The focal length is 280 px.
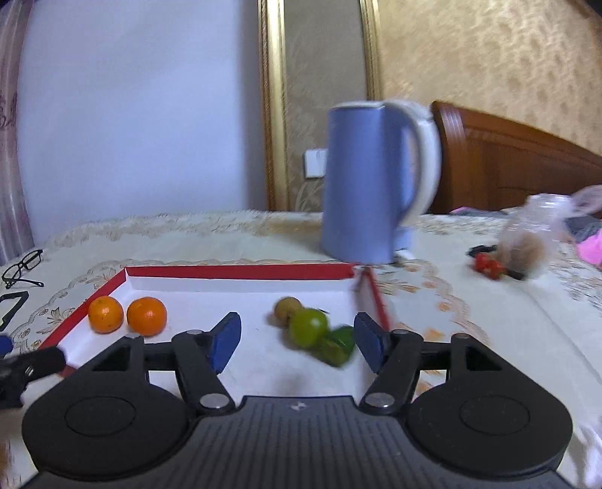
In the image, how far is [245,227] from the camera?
58.9cm

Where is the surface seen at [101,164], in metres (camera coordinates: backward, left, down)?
(-0.900, 0.798, -0.349)

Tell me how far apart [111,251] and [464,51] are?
1441mm

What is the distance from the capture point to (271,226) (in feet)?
1.931

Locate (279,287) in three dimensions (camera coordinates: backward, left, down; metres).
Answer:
(-0.331, 0.021, 0.044)

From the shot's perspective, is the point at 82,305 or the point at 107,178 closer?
the point at 82,305

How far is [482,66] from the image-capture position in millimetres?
846

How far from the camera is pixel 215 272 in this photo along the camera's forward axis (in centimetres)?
33.4

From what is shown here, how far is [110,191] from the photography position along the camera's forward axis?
37.12 inches

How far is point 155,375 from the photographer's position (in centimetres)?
19.8

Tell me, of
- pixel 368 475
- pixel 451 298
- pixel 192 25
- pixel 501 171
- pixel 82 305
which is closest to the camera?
pixel 368 475

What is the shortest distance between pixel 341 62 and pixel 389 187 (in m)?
0.701

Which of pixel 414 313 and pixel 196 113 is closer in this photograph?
pixel 414 313

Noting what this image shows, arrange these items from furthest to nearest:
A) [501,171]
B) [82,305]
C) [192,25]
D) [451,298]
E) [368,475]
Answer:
[501,171]
[192,25]
[451,298]
[82,305]
[368,475]

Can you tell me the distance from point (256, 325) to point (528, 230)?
0.363 meters

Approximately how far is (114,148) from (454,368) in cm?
121.0

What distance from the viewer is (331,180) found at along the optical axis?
40.7cm

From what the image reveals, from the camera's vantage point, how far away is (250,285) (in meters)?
0.333

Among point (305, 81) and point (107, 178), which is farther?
point (107, 178)

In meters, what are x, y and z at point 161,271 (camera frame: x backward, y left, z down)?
(-0.339, 0.179, 0.026)

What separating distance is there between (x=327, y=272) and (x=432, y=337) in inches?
5.55

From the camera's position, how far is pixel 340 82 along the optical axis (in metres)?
0.822
